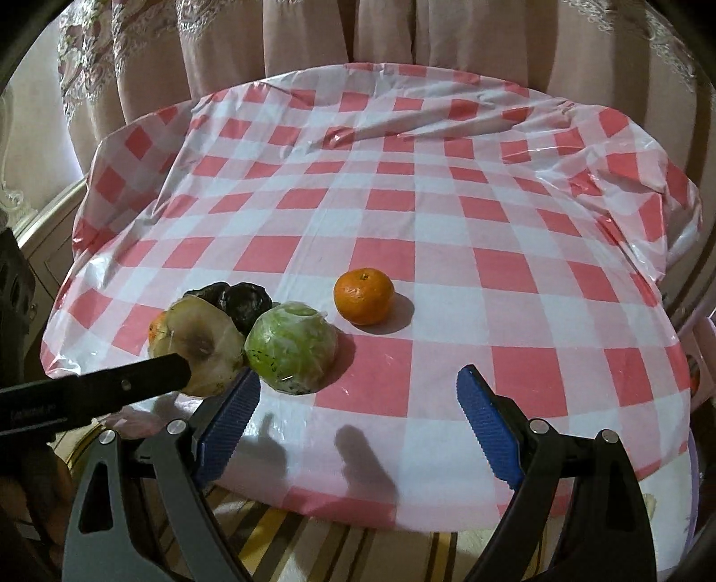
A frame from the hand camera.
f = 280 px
Looking at this photo, is the spot at pixel <511, 192> or the spot at pixel <400, 228> farther from where the picture was taken?
The spot at pixel <511, 192>, by depth.

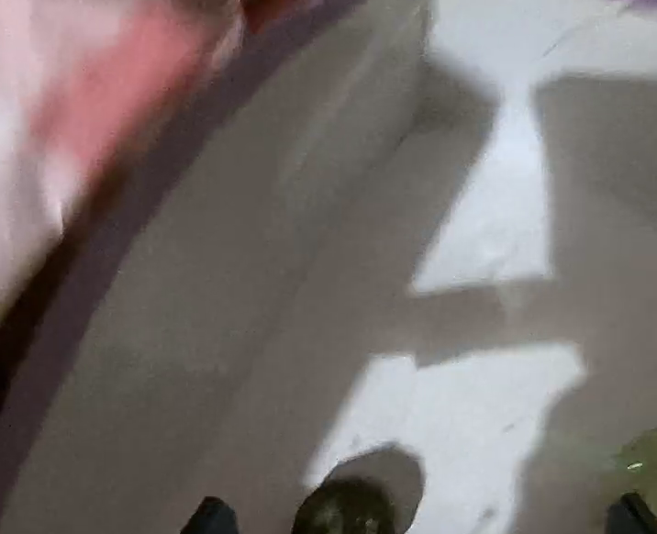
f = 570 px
Looking at this photo, is the spot at pixel <624, 5> or the spot at pixel <345, 395> farther from where the picture was taken?
The spot at pixel <345, 395>, by depth.

